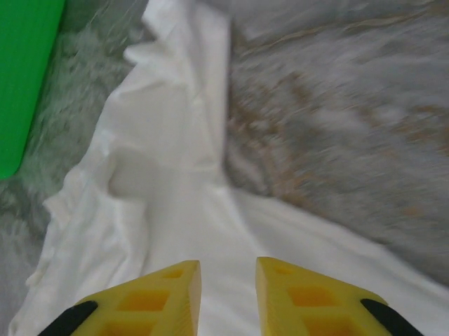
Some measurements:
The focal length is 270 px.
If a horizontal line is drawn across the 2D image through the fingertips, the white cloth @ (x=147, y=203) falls above it.
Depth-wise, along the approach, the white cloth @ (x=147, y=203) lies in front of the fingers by 17 cm.
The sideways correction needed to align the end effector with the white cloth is 8 cm to the left.
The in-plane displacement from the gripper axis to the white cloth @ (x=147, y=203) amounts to 8 cm to the left and 8 cm down.
